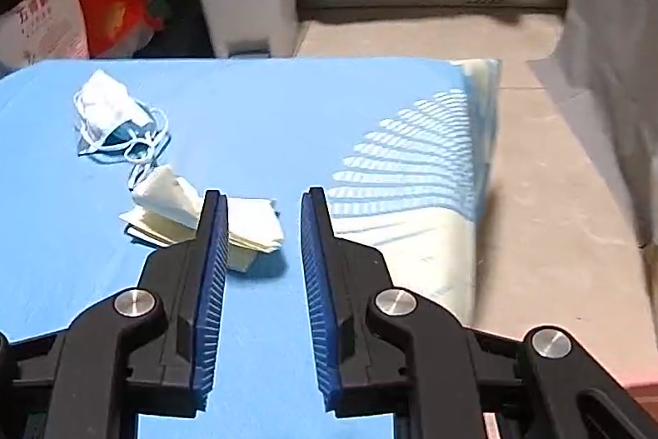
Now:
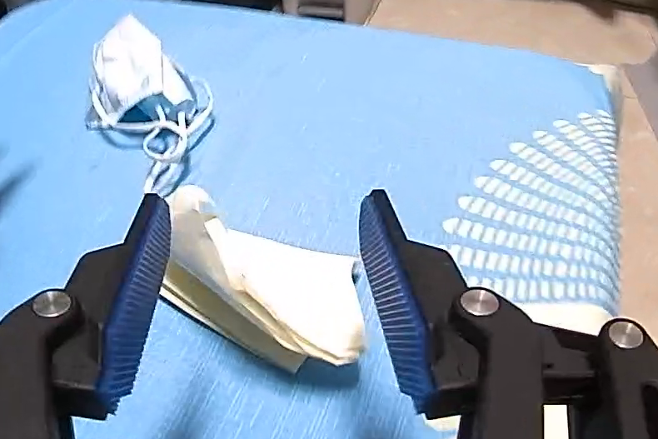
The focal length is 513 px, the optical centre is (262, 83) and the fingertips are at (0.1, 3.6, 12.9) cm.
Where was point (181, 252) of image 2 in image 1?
[155, 199]
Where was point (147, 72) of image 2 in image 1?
[118, 108]
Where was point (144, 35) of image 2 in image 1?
[112, 83]
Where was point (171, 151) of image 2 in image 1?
[144, 157]
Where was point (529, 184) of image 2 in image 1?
[394, 144]
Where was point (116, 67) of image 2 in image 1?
[95, 109]
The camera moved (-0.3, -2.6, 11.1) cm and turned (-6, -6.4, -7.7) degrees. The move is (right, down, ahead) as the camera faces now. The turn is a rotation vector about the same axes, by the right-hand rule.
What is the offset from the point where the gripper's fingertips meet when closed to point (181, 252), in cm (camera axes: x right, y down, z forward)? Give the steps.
In image 1: (155, 199)
Lens distortion: small
With the camera's turn undone = (155, 199) rotated by (6, 6.4, 7.7) degrees = (204, 131)
Disparity in y = 131 - 252 = -121 px
Pixels from centre = 131 - 83 = 48 px
Depth = (focal length × move down - pixels from centre × move ahead) / disparity = (513 × (-2.6) - 48 × 11.1) / (-121) = (-1333.8 - 532.8) / (-121) = -1866.6 / (-121) = 15.4 cm
Right of the camera ≈ -2.6 cm
Down from the camera ≈ 5.3 cm
Offset = (right, down, depth) - fingertips = (-2.6, 5.3, 15.4) - (0.1, 3.6, 12.9) = (-2.7, 1.7, 2.5) cm
Between the fingers? no
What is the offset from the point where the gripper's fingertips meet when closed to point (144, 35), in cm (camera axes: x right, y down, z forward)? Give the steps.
In image 1: (112, 83)
Lens distortion: too large to triangulate
Depth ≈ 28.5 cm
Right of the camera = (x - centre x) × depth / focal length = (144 - 262) × 28.5 / 513 = -6.6 cm
Down from the camera = (y - centre y) × depth / focal length = (35 - 83) × 28.5 / 513 = -2.7 cm
Offset = (right, down, depth) - fingertips = (-6.6, -2.7, 28.5) - (0.1, 3.6, 12.9) = (-6.7, -6.3, 15.6) cm
Between the fingers? no
